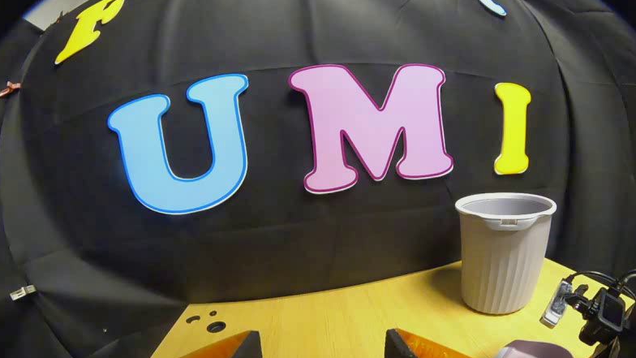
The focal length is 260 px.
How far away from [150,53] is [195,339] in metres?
0.71

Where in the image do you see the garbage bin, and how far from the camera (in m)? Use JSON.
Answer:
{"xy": [505, 252], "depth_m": 0.346}

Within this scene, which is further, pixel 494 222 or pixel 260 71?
pixel 260 71

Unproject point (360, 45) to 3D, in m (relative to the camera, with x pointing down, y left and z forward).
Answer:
(-0.320, -0.086, 0.471)

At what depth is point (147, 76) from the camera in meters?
0.42

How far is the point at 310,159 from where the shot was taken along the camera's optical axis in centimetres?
49.5

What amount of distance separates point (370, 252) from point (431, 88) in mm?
441

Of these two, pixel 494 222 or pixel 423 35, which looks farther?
pixel 423 35

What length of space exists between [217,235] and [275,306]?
0.779 feet

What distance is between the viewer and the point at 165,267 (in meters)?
0.49

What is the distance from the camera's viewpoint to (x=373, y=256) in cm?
55.0

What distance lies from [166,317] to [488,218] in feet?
2.48

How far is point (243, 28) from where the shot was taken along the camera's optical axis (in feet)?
1.43

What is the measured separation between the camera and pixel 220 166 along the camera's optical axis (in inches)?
18.35

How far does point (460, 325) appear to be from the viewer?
0.35 meters

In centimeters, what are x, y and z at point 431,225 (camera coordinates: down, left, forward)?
(11.5, -26.7, 55.5)

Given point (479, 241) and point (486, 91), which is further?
point (486, 91)

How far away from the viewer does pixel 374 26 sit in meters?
0.47
